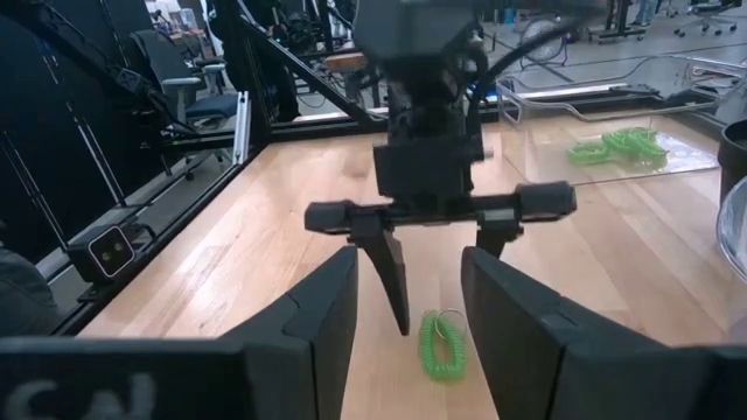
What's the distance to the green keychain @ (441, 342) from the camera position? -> 28.2 cm
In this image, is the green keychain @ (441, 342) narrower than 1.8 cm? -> No
